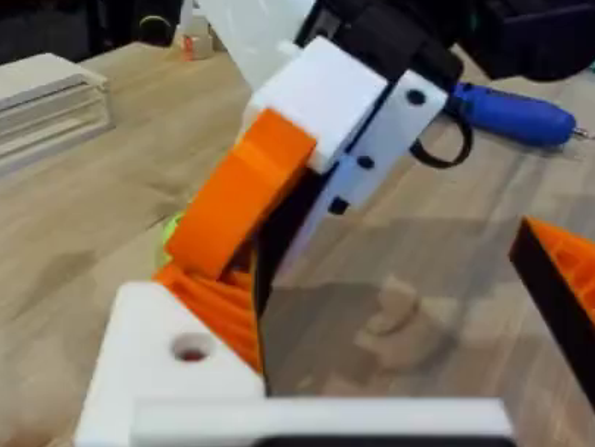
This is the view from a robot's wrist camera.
At what distance from the camera does pixel 462,385 appear (centimeters)? Roughly is fine. Digits only.
34
Judge whether pixel 514,150 lies more than 43 centimetres away from the camera. (Y/N)
Y
Let me know the depth of pixel 525,175. Use centimeters. Roughly is fine. Digits only.
55
How much larger is the depth of pixel 49,41 than that of pixel 159,216 (centimeters)? Roughly is fine. Digits only.
246
From where this photo was taken, how far away is pixel 451,300 (centimeters)? Roughly is fine. Digits only.
40
